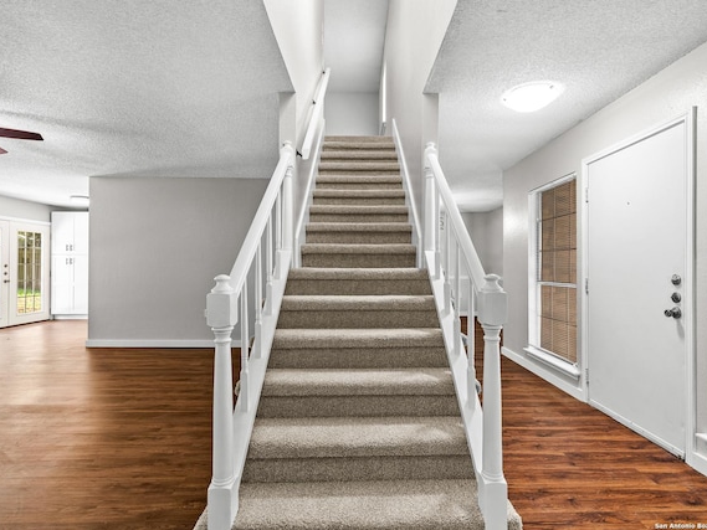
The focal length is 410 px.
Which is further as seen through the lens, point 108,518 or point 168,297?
point 168,297

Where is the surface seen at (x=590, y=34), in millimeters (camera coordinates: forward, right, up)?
(2054, 1221, 1188)

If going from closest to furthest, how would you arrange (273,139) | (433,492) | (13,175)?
(433,492)
(273,139)
(13,175)

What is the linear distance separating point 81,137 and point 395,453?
160 inches

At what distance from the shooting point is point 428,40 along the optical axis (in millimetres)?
2772

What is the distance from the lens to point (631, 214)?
8.79ft

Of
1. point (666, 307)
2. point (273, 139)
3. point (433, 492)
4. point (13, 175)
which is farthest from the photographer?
point (13, 175)

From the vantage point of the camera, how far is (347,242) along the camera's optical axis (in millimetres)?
3262

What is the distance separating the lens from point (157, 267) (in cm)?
556

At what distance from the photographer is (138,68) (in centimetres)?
257

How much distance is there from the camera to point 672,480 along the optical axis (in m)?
2.07

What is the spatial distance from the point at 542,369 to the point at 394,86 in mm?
3590

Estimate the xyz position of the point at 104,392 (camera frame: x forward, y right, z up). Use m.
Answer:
(3.59, -2.16, -1.12)

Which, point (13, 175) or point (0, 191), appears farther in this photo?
point (0, 191)

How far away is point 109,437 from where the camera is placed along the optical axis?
2680 mm

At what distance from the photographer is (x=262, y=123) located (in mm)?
3622

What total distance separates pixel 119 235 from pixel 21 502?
164 inches

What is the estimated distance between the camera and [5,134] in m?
2.94

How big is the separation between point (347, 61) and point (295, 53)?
417cm

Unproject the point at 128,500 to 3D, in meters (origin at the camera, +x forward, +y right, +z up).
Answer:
(1.98, -1.08, -1.14)

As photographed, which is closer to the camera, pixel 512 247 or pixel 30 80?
pixel 30 80

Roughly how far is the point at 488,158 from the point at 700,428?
10.4ft

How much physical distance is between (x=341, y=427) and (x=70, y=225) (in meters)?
8.44
